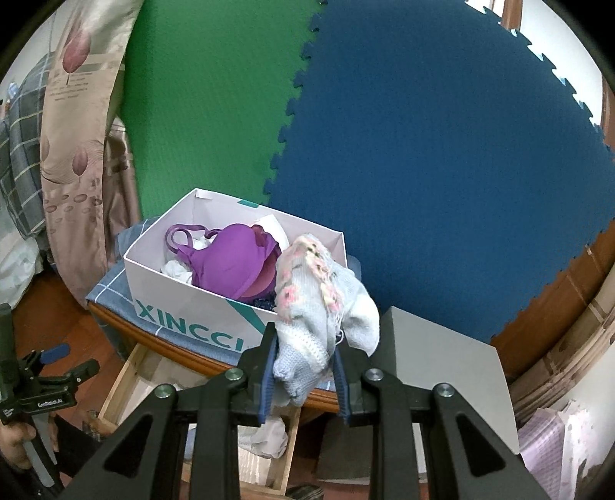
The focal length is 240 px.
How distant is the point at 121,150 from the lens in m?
0.560

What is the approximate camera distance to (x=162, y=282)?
0.231m

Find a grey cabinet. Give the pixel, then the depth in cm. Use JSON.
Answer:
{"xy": [434, 369], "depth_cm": 43.8}

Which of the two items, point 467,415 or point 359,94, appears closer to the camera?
point 467,415

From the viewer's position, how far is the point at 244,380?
7.5 centimetres

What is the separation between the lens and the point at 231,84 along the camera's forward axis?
45.1cm

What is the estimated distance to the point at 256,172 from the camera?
0.582 metres

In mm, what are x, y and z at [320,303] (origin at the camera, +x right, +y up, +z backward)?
(8, -17, -107)

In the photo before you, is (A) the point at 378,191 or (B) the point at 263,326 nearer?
(B) the point at 263,326

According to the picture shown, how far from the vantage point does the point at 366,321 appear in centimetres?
11.5

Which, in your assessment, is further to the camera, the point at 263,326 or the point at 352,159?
the point at 352,159

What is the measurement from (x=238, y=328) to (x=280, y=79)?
53.6 centimetres

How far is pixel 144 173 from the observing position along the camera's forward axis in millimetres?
626

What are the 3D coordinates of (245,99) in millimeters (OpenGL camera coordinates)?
(-146, 415, -473)

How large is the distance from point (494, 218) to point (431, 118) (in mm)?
318

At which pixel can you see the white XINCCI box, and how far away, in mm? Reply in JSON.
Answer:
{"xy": [185, 304], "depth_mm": 250}

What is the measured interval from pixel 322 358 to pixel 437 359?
1.674 feet

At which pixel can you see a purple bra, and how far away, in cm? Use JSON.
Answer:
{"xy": [231, 262], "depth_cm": 27.4}

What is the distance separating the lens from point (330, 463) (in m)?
0.437

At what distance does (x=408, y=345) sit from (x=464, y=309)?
0.346 meters
